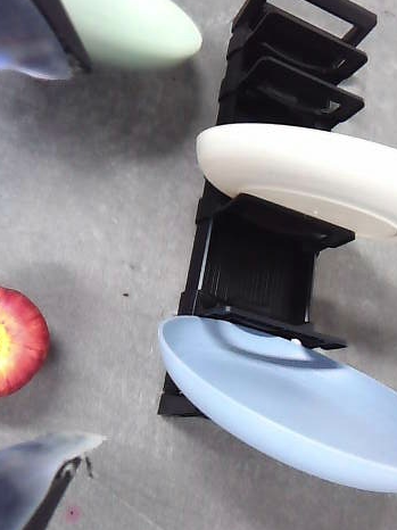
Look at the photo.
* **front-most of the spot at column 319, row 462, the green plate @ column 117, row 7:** The spot at column 319, row 462
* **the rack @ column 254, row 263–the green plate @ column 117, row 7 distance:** 24 centimetres
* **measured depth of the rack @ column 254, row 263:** 46 centimetres
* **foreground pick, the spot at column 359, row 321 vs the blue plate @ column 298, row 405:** The blue plate @ column 298, row 405
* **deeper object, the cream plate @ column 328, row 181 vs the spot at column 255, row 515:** The spot at column 255, row 515
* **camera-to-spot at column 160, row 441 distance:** 39 centimetres
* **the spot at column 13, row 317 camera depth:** 31 centimetres
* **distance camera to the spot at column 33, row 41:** 11 centimetres
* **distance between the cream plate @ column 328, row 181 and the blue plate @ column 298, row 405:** 16 centimetres
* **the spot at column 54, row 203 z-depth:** 40 centimetres
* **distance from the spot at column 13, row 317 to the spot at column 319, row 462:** 19 centimetres
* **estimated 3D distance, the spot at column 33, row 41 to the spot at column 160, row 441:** 33 centimetres
